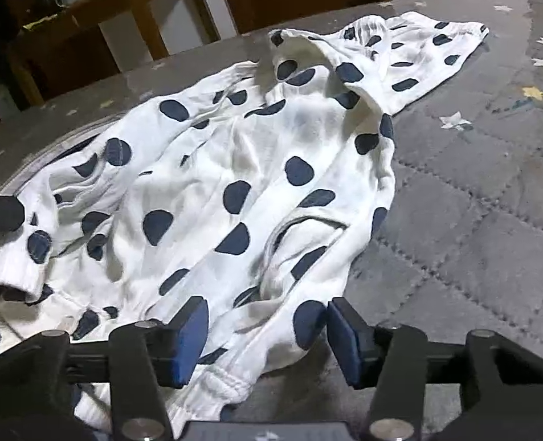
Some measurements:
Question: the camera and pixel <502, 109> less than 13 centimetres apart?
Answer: No.

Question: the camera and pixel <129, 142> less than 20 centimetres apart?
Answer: No.

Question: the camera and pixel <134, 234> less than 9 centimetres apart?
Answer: No.

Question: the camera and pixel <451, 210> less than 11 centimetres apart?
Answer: No.

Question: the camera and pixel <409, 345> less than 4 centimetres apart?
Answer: No.

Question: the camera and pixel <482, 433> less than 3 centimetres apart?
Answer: No.

